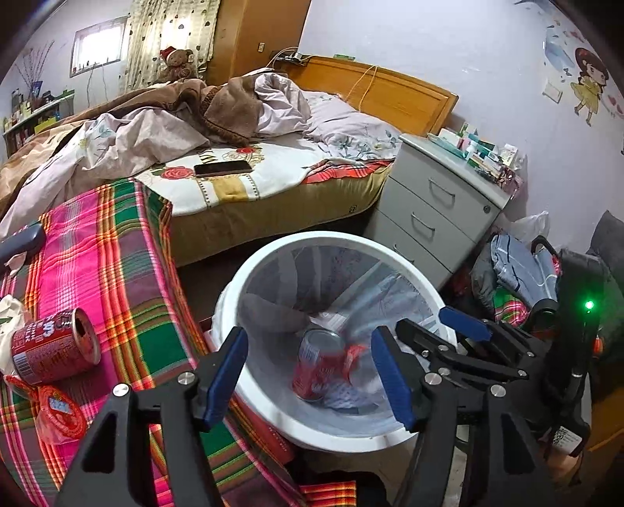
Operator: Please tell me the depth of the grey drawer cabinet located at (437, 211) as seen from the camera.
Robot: Depth: 67.0 cm.
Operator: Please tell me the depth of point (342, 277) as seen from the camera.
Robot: Depth: 33.3 cm.
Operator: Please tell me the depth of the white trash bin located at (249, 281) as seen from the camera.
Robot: Depth: 23.0 cm.
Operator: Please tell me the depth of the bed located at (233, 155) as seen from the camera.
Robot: Depth: 66.9 cm.
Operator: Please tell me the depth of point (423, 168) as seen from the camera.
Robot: Depth: 64.8 cm.
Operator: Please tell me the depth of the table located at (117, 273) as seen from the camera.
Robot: Depth: 19.3 cm.
